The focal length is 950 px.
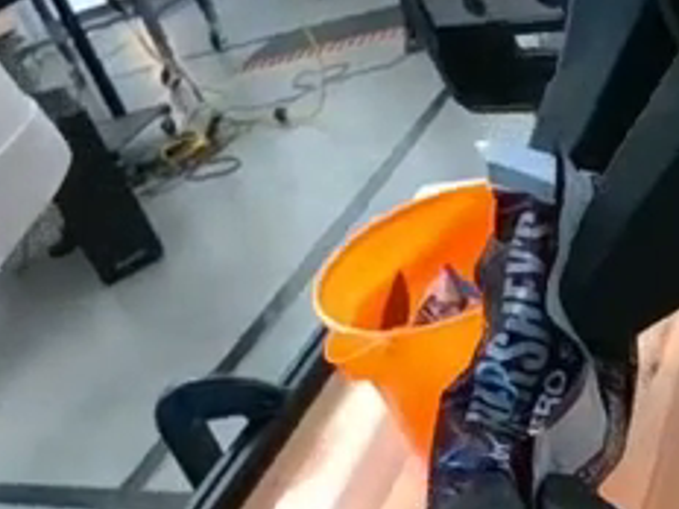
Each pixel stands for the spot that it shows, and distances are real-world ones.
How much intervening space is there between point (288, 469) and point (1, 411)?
272.0cm

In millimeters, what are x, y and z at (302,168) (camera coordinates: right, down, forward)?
(-137, -341, 3960)

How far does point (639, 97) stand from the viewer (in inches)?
5.40

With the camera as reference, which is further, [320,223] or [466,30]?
[320,223]

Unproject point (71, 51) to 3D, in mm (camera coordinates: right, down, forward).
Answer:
(-1235, -935, 4728)

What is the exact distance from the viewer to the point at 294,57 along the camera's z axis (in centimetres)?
530.0

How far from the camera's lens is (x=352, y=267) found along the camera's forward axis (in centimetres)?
55.0

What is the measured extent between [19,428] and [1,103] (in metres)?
2.887

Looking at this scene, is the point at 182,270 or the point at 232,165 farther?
the point at 232,165

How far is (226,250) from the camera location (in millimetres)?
3536

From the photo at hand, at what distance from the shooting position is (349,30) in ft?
17.464

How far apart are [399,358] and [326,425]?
16.9cm

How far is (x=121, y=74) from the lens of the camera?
17.244 feet

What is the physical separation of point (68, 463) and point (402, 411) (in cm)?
231.8

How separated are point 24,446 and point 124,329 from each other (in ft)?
1.933

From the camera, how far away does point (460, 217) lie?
567 millimetres

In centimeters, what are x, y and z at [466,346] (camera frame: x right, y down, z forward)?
(6.1, 4.4, 44.8)

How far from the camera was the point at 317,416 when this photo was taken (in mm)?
625

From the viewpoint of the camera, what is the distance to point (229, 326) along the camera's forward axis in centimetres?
298.5

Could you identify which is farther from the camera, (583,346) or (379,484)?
(379,484)

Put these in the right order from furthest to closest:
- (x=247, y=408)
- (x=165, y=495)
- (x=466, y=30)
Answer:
(x=165, y=495)
(x=247, y=408)
(x=466, y=30)

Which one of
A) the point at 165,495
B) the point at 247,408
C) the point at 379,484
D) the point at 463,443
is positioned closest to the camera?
the point at 463,443

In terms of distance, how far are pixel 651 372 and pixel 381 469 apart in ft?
0.547
